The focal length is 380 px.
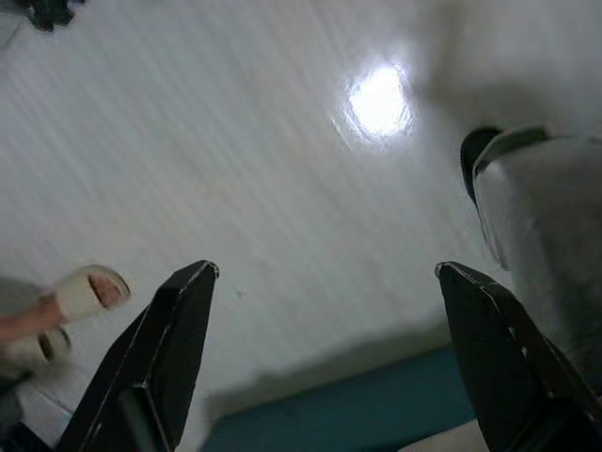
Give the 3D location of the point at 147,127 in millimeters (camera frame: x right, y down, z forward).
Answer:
(-244, -152, 602)

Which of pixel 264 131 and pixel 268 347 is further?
pixel 268 347

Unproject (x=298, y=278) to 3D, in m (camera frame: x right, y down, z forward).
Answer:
(-0.007, 0.093, 0.667)

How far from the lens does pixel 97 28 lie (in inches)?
22.18

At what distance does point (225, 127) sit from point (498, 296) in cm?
55.2

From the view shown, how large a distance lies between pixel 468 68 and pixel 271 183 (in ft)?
1.058

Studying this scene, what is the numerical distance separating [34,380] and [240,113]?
31.33 inches

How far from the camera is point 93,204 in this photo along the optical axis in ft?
2.197

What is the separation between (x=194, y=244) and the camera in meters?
0.661

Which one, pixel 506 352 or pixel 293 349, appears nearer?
pixel 506 352

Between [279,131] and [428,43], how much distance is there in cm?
23.5

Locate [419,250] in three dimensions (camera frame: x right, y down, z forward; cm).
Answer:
(18.5, 4.0, 61.2)

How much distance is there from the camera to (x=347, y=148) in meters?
0.573

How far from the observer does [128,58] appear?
0.569 m

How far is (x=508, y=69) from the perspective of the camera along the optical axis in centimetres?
49.9

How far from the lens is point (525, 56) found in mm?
491

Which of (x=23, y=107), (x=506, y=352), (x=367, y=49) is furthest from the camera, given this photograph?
(x=23, y=107)

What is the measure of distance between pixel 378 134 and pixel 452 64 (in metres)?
0.131

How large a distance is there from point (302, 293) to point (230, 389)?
0.283m

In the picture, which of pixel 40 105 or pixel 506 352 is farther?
pixel 40 105

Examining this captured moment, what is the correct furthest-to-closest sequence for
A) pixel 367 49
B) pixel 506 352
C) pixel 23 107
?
pixel 23 107, pixel 367 49, pixel 506 352

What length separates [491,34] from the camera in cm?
48.9

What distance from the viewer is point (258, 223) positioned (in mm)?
644
